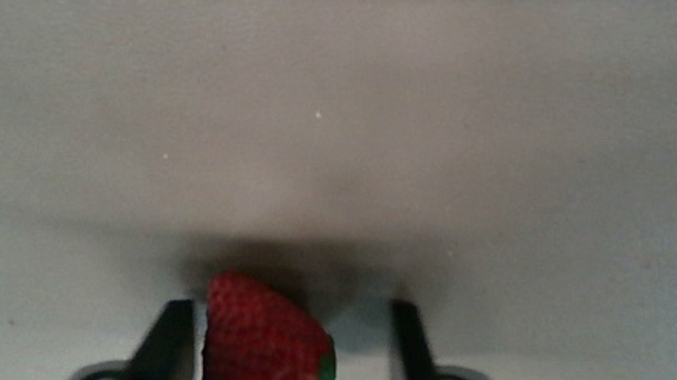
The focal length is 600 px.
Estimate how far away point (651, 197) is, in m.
0.134
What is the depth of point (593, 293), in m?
0.148
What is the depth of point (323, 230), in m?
0.145
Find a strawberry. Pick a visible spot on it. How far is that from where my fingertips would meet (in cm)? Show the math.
Where the fingertips would meet: at (293, 333), depth ~ 16.4 cm
Strawberry: at (270, 359), depth ~ 13.4 cm
Ahead = object depth - fingertip depth = 13.4 - 16.4 = -3.0 cm
Right of the fingertips ~ -0.3 cm
Down from the fingertips ~ -0.5 cm
Straight-line distance = sqrt(ahead**2 + right**2 + down**2) = sqrt((-3.0)**2 + (-0.3)**2 + (-0.5)**2) = 3.1 cm
